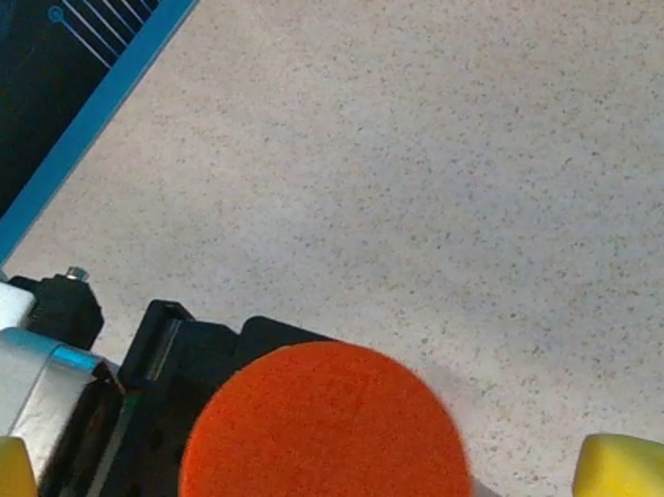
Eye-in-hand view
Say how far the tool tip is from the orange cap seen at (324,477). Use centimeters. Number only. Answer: 0.7
